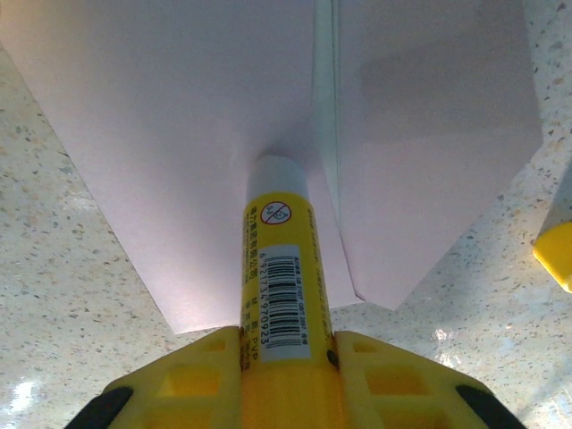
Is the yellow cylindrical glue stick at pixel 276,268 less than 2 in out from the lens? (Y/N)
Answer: N
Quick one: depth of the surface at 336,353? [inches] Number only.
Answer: 3.3
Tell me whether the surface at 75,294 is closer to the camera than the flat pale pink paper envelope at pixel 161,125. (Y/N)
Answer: N
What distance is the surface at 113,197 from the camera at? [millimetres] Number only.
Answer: 143
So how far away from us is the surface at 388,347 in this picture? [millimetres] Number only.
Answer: 78
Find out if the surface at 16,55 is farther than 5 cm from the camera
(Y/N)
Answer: Y
